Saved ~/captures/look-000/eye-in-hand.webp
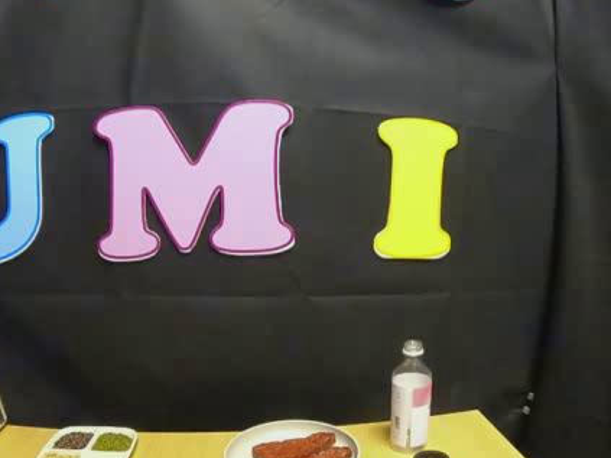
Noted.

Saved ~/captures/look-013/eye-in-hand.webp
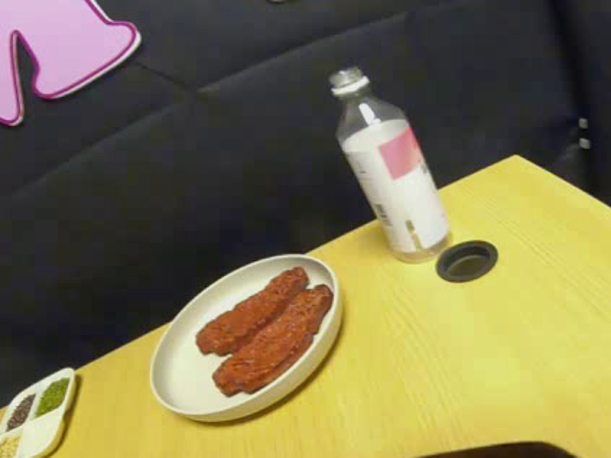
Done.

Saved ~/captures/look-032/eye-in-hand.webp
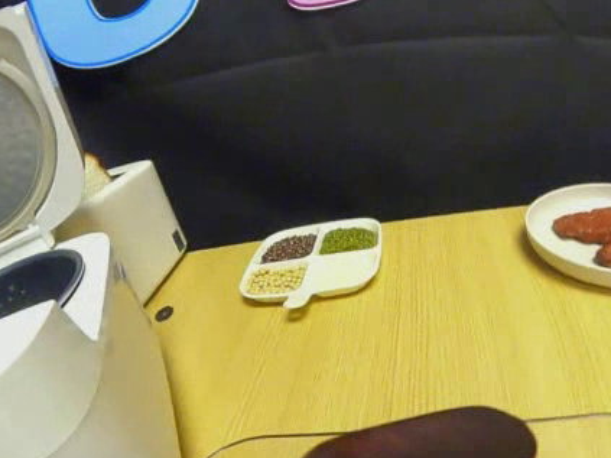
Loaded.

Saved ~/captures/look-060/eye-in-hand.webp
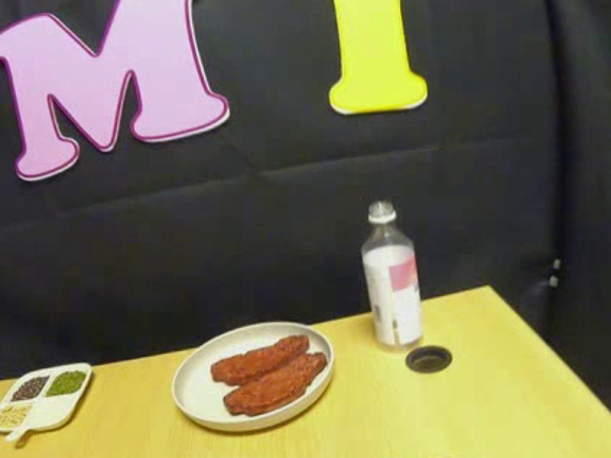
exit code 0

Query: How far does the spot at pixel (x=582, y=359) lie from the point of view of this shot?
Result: 0.792 metres
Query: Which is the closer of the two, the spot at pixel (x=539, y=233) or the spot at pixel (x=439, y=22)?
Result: the spot at pixel (x=439, y=22)
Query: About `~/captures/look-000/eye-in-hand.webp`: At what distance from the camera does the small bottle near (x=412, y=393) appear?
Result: 0.613 metres
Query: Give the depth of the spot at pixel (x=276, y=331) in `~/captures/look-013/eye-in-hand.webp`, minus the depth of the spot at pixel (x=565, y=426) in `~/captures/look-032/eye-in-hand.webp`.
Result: 0.151 metres
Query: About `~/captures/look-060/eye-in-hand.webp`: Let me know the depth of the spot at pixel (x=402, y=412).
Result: 0.418 metres
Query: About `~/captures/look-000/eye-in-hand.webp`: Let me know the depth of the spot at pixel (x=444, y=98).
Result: 0.906 metres
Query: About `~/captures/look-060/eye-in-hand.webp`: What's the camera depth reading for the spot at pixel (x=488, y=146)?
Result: 0.752 metres
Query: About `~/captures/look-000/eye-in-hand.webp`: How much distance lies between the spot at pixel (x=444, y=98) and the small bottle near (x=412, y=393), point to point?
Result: 0.663 metres
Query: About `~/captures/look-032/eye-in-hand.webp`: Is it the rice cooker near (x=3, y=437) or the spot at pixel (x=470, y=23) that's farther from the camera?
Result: the spot at pixel (x=470, y=23)
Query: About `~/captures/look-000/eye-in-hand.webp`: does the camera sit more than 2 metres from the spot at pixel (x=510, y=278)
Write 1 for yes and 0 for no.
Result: 0
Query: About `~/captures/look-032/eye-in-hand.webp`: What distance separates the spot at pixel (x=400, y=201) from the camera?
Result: 0.671 metres
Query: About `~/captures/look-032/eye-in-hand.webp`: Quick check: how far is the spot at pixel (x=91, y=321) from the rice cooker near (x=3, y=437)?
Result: 0.091 metres
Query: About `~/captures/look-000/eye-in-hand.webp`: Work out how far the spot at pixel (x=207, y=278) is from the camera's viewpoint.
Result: 0.812 metres
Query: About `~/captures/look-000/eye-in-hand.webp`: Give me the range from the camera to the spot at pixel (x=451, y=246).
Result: 0.902 metres
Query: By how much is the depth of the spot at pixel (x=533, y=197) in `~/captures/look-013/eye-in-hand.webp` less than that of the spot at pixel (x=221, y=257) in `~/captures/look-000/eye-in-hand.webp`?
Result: 0.413 metres
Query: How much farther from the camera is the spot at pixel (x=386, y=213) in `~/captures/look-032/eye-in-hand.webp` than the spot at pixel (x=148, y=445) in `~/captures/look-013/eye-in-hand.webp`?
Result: 0.336 metres
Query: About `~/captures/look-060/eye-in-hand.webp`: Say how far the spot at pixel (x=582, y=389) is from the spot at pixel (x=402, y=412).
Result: 0.189 metres
